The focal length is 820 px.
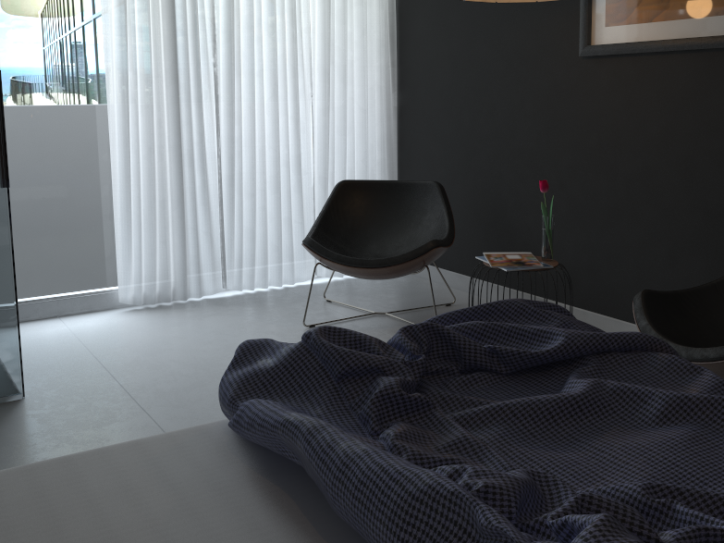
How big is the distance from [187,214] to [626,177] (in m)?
2.42

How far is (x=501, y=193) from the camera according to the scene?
448 cm

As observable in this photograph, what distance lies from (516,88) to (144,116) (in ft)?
6.62

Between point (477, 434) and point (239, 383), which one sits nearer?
point (477, 434)

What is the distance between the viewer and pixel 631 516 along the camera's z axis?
1119mm

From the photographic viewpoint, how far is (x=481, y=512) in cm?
102

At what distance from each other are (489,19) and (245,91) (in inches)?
57.3

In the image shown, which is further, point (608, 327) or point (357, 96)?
point (357, 96)

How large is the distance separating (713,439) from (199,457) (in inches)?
39.1

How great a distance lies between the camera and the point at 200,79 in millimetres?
4499

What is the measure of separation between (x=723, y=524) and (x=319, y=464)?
0.60 m

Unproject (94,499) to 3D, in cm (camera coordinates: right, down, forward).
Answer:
(-49, 41, 153)

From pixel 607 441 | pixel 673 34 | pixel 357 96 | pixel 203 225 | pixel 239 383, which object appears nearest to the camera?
pixel 607 441

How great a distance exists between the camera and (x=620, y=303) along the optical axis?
3847 millimetres

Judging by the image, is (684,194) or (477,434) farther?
(684,194)

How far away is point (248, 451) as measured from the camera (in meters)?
1.72

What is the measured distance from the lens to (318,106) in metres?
4.99

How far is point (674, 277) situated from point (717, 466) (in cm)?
230

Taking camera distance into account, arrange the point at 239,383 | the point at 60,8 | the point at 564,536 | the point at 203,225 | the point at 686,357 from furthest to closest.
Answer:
the point at 203,225 → the point at 60,8 → the point at 686,357 → the point at 239,383 → the point at 564,536

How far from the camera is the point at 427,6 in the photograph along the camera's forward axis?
4.84 meters

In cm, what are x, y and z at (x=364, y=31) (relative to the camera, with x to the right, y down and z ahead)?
(2, -148, 498)

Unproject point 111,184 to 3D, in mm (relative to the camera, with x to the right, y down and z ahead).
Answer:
(-1387, -483, 4530)

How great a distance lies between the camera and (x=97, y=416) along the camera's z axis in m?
3.07
